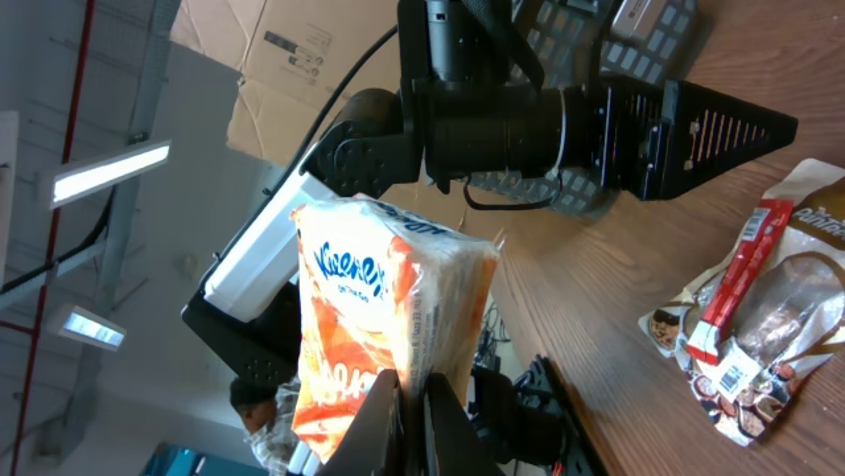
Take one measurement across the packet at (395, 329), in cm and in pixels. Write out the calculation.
Physical size ≈ 4.7 cm
Edges: (303, 329), (481, 329)
Size in pixels = 481 - 303 = 178 px
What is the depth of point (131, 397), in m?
4.227
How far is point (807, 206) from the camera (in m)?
0.361
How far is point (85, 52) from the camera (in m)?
3.078
